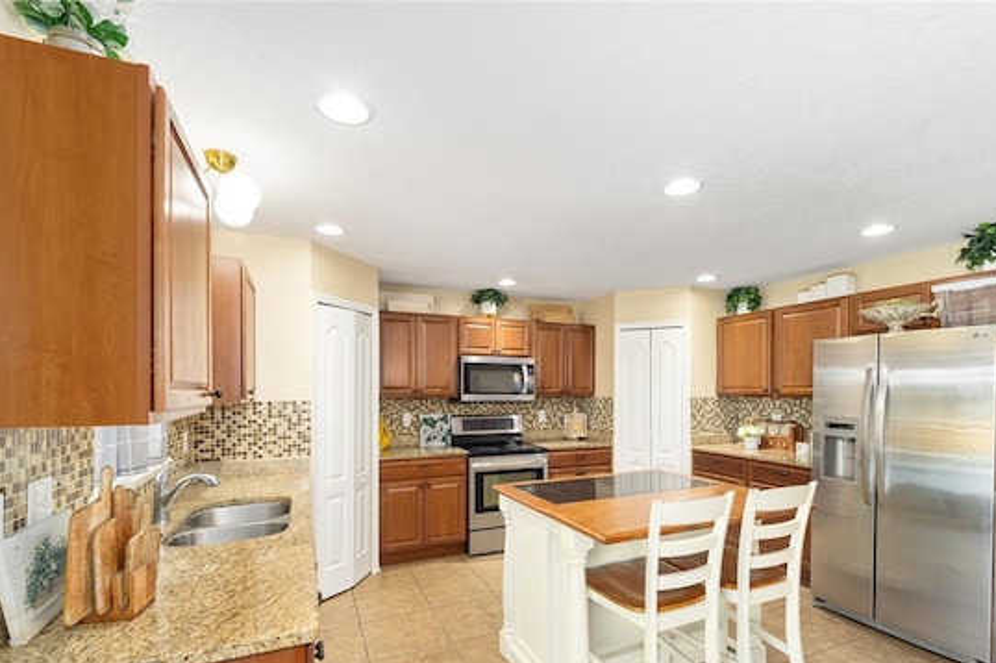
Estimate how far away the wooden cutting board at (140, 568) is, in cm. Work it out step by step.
Edges: (144, 506), (135, 617)
True size: about 28.0 cm
Size in the image = sqrt((144 - 135)^2 + (617 - 506)^2) = 111 px
Focal length: about 470 px
Depth = focal length * true size / size in the image = 470 * 28.0 / 111 = 118.6 cm
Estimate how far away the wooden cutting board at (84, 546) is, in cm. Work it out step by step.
Edges: (103, 468), (73, 626)
True size: about 37.2 cm
Size in the image = sqrt((103 - 73)^2 + (626 - 468)^2) = 161 px
Depth = focal length * true size / size in the image = 470 * 37.2 / 161 = 108.6 cm
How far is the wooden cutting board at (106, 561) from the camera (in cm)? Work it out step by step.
Edges: (105, 521), (104, 615)
True size: about 22.3 cm
Size in the image = sqrt((105 - 104)^2 + (615 - 521)^2) = 94 px
Depth = focal length * true size / size in the image = 470 * 22.3 / 94 = 111.5 cm
